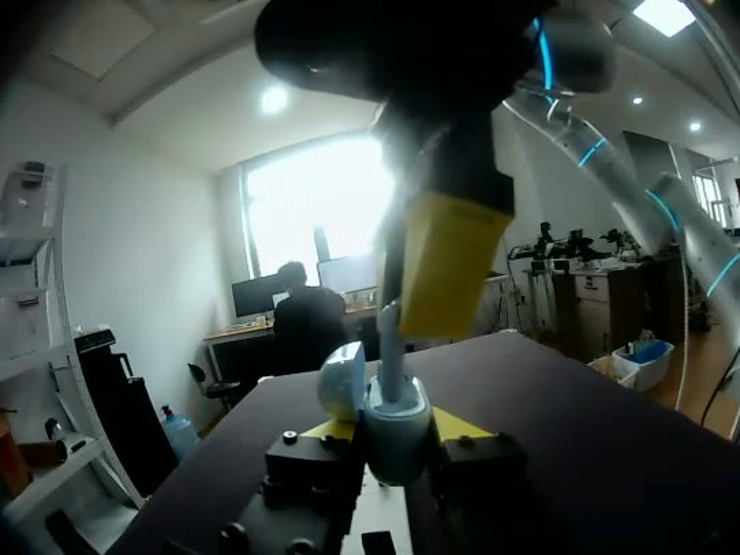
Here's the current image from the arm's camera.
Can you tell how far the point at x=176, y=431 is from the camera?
Roughly 48.8 in.
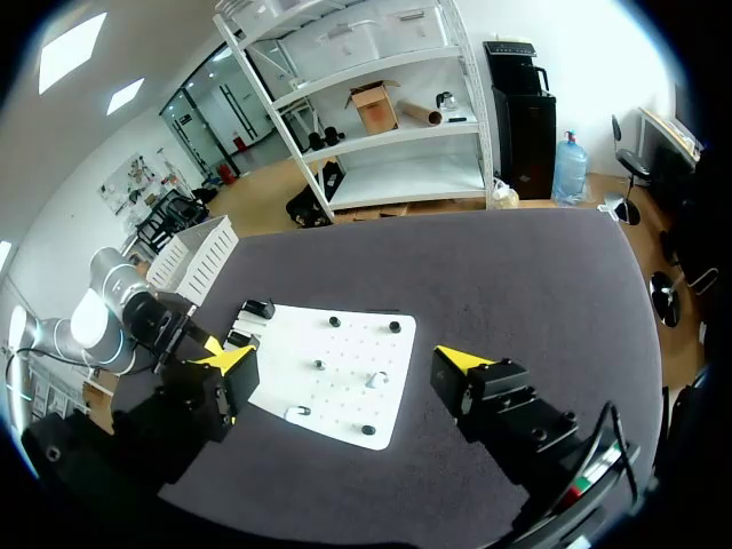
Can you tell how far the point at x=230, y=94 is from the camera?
Roughly 107.1 in.
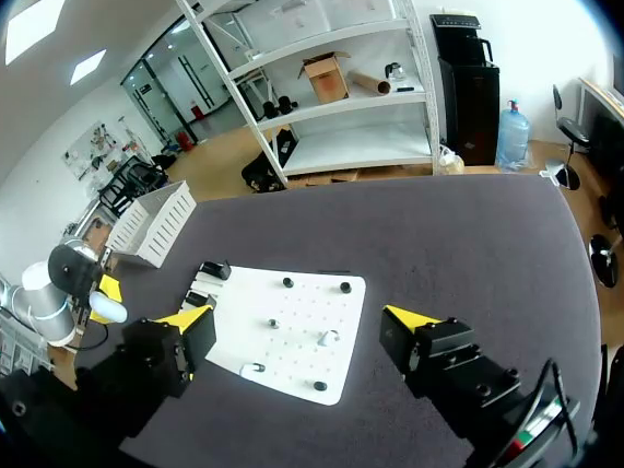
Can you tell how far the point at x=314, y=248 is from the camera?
Roughly 13.6 in.
